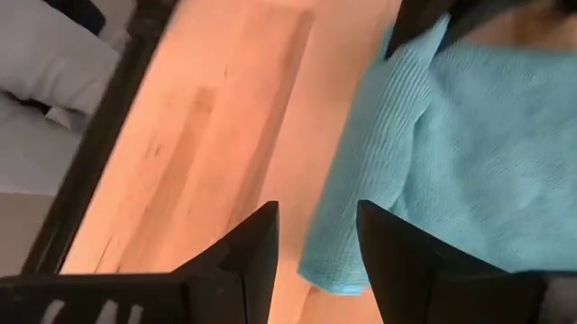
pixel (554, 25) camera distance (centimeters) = 17
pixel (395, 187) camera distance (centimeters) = 14
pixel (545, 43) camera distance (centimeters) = 17
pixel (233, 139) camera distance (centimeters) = 17
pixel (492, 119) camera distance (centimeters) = 16
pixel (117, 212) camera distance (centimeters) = 17
